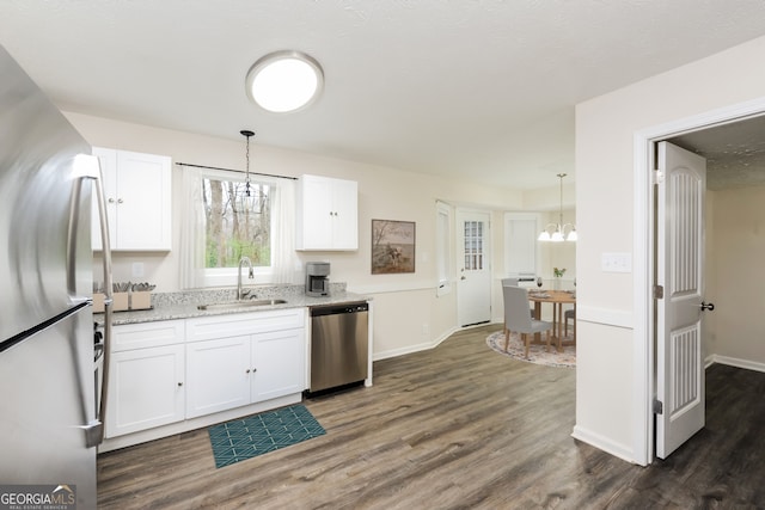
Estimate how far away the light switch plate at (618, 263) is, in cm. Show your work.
Edge pixels: (601, 263), (631, 263)
Actual span: about 20.0 cm
Span in pixels = 631 - 601 = 30 px
Focal length: about 340 px
Distance from the camera = focal length * actual span / span in pixels = 340 * 20.0 / 30 = 226.7 cm
